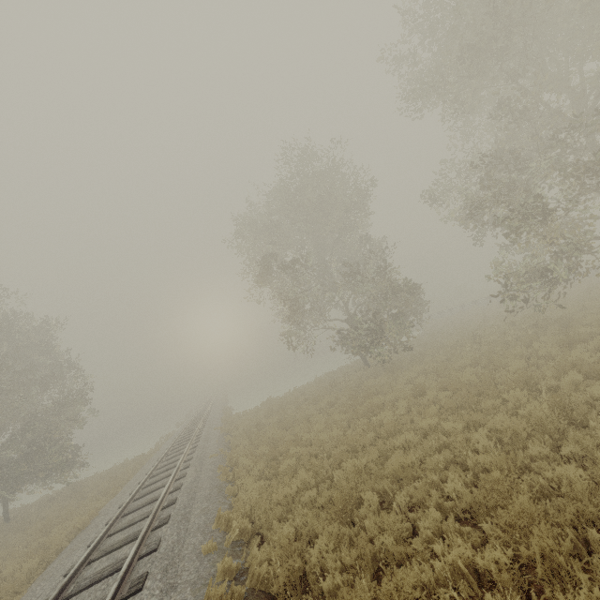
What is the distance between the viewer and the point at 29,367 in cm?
1841

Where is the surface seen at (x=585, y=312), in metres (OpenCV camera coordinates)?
(13.17, 0.58, 13.84)

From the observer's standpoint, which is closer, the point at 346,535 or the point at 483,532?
the point at 483,532

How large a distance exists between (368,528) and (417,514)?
94 centimetres

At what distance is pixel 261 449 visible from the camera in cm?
1223

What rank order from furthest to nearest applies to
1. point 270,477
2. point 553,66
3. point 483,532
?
1. point 553,66
2. point 270,477
3. point 483,532

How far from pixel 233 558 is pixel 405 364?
15309 millimetres

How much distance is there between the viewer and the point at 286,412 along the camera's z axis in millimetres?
18391

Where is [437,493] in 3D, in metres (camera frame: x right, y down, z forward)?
(2.58, 3.63, 5.62)

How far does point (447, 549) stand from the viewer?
4.50 meters

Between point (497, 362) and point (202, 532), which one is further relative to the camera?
point (497, 362)

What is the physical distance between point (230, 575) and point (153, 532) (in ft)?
13.0

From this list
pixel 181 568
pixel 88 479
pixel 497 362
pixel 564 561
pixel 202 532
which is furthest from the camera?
pixel 88 479

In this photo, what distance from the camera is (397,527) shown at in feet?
17.4

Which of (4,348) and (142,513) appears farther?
(4,348)

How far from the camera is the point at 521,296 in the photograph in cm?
2764

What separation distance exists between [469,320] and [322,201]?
52.1 feet

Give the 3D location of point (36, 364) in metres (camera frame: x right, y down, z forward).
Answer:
(-17.63, 4.29, 20.05)

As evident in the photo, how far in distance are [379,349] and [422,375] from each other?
3.68 meters

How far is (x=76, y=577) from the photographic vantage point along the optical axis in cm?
709

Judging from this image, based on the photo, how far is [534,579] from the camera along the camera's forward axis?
11.4 feet

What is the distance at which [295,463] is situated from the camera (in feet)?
30.9
